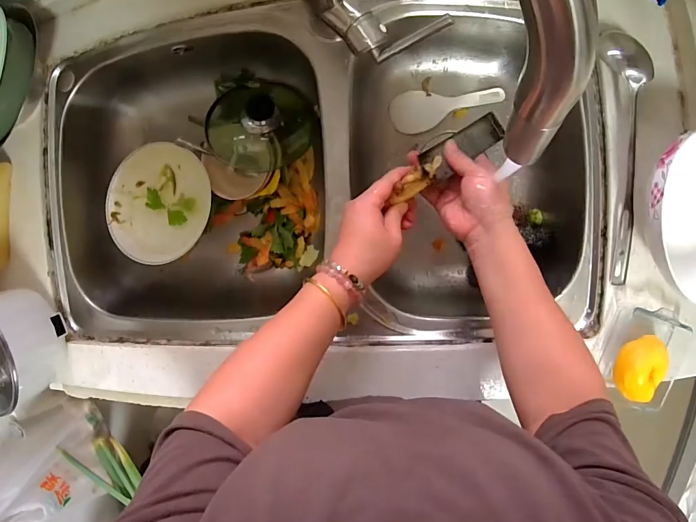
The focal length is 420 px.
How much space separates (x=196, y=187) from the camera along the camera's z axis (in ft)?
1.950

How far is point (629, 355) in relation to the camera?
1.382 feet

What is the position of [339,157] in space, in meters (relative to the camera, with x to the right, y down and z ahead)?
(-0.009, -0.122, 0.488)

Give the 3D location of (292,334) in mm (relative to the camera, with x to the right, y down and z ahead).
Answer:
(-49, 65, 370)

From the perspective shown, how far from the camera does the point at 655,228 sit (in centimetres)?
36.2

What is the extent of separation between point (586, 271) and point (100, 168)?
0.763 metres

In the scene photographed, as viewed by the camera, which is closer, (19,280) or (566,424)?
(566,424)

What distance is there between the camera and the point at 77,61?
480mm

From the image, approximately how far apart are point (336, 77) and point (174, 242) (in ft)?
1.116

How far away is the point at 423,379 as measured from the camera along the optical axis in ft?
1.587

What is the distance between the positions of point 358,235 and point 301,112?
304 millimetres

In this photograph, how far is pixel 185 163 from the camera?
601 millimetres

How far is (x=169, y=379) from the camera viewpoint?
539mm

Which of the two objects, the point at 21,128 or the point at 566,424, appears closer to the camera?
the point at 566,424

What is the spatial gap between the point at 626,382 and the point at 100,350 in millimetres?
714

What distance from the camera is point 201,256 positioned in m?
0.668

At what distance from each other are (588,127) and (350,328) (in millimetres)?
399

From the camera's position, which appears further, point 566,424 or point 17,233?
point 17,233

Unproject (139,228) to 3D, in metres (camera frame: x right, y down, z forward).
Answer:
(-0.332, -0.054, 0.613)

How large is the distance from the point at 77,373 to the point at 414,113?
2.133 feet

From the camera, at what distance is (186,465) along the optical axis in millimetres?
264
